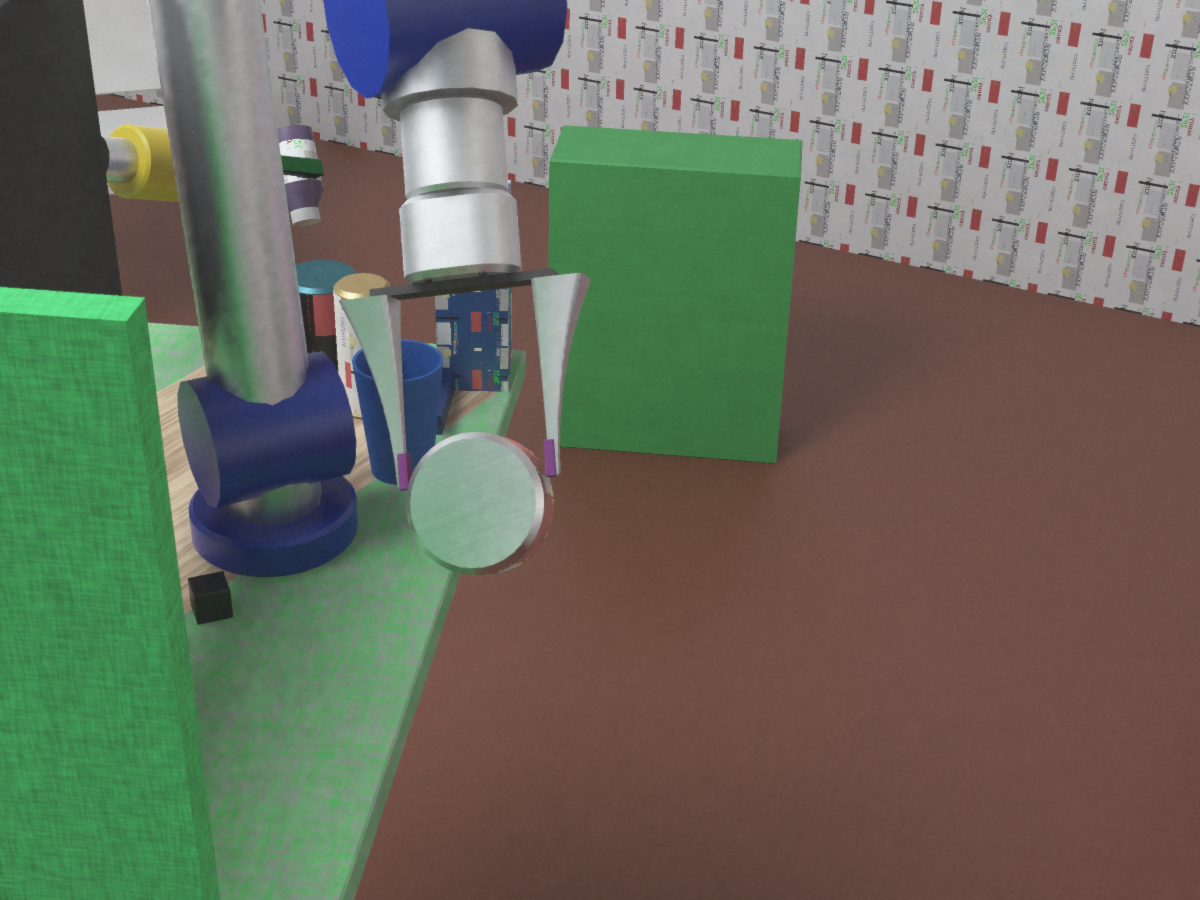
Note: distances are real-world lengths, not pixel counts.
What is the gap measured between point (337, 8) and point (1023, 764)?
1.937 m

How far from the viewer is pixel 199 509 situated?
1.450 metres

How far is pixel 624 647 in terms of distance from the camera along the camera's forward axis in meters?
2.876

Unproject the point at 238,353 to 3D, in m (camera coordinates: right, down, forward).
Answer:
(-0.287, -0.077, 1.364)

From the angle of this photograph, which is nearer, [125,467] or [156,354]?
[125,467]

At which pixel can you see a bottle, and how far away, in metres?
[296, 186], 1.815 metres

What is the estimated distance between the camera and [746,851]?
8.105 feet

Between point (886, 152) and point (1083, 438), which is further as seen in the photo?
point (886, 152)

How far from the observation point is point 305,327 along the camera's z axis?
1.669 metres

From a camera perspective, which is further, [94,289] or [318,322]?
[318,322]

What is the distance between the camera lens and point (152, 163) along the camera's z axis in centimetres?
163.3

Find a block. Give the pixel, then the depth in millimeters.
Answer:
(210, 597), 1360 millimeters

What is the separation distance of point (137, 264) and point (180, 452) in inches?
105.12

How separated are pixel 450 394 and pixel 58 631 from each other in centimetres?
97.7

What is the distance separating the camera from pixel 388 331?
104.1cm

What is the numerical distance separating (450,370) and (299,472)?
321mm

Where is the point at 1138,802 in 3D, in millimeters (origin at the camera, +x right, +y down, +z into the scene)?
(808, 529, 2577)

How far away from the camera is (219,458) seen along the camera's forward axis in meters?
1.363

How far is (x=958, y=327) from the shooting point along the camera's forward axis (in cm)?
393.4
